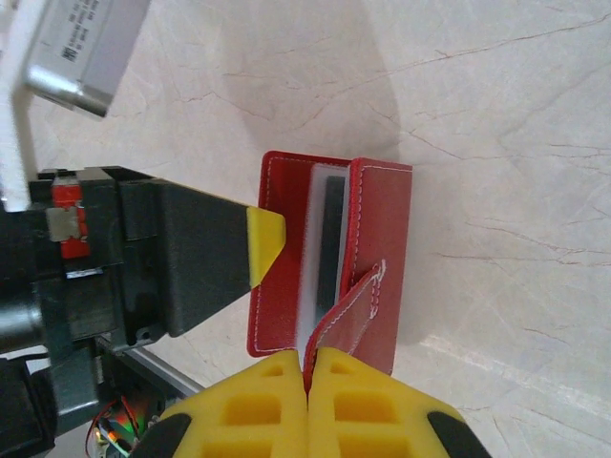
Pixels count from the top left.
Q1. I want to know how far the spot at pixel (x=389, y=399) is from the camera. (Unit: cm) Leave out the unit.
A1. 6.8

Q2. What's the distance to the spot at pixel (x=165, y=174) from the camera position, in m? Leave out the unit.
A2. 0.315

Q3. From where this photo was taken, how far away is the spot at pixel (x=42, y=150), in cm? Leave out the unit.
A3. 44.2

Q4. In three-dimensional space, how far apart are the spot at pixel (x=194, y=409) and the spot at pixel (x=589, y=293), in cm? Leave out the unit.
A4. 17.2

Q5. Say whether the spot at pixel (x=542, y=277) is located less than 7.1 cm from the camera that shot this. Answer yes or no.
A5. No.

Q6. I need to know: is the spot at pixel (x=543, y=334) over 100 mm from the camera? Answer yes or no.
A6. Yes.

